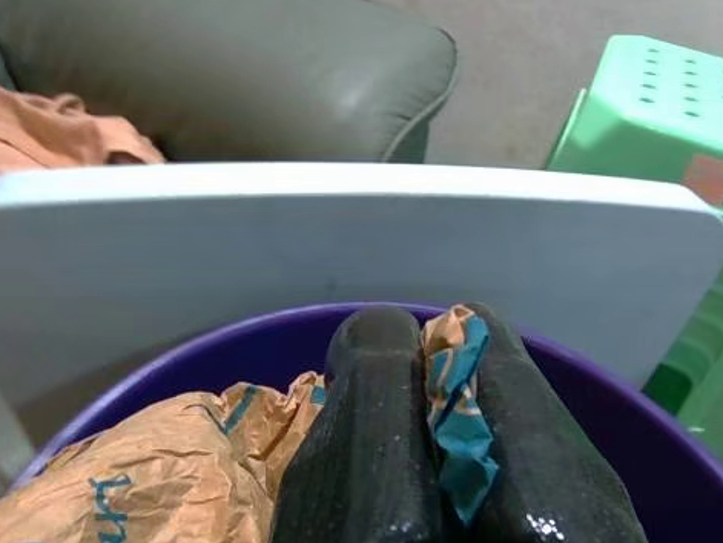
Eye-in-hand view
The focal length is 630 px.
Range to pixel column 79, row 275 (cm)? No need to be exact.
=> 27
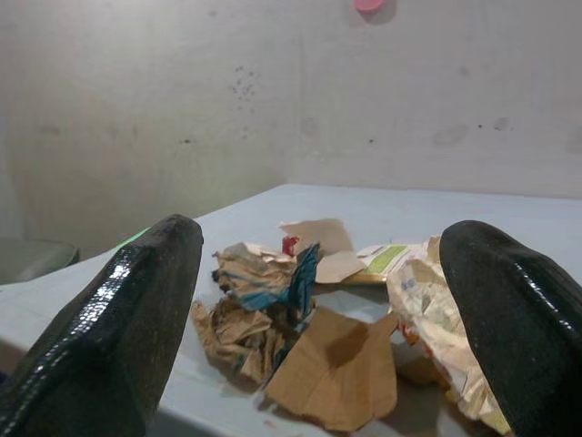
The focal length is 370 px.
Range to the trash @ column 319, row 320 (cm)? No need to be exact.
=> 32
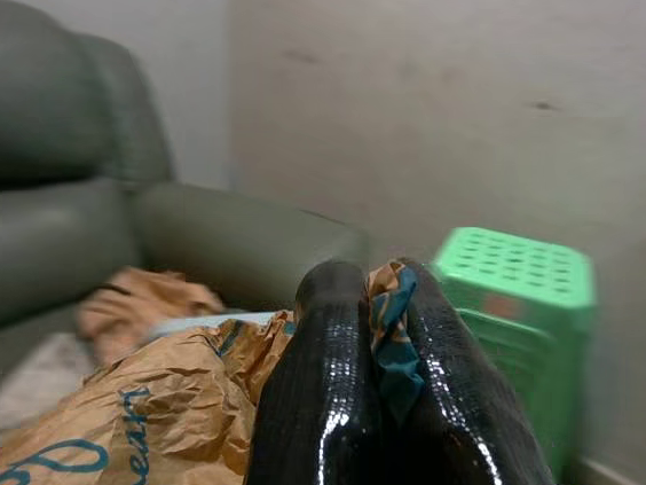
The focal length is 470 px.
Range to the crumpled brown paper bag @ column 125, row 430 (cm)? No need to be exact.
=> 10
